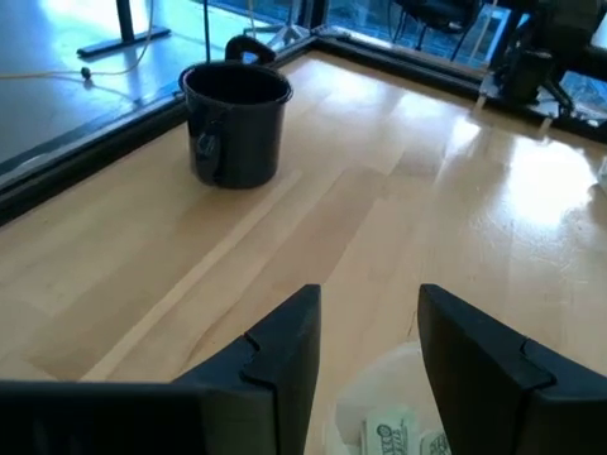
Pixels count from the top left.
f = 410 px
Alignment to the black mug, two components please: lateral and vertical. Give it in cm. Left: 9.4 cm, then up: 4.5 cm
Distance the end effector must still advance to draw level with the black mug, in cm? About 34.2 cm
